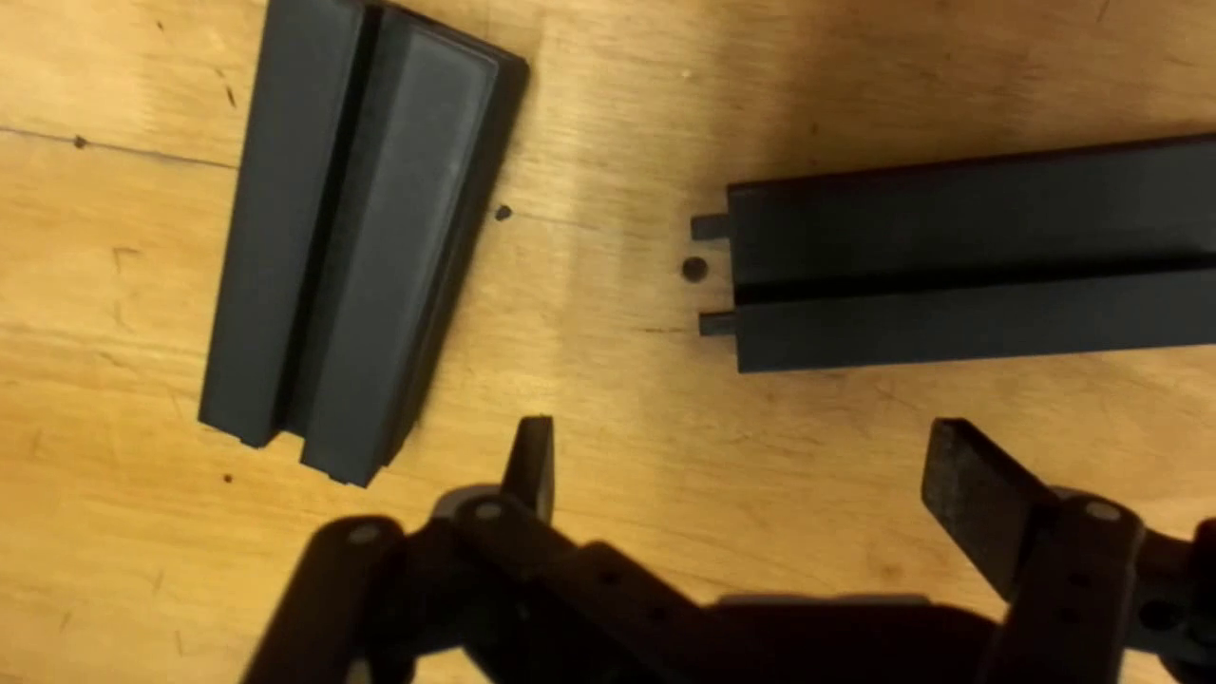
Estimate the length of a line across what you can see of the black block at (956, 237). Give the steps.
Physical span ≈ 6.4 cm
Endpoints: (952, 162), (965, 359)
Apparent span = sqrt((965 - 952)^2 + (359 - 162)^2) = 197 px
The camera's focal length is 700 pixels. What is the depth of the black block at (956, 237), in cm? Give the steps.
Depth = focal length * physical span / apparent span = 700 * 6.4 / 197 = 22.7 cm
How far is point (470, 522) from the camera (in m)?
0.111
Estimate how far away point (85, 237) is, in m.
0.271
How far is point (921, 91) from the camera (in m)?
0.213
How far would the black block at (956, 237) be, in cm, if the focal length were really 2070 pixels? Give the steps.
Depth = focal length * physical span / apparent span = 2070 * 6.4 / 197 = 67.2 cm
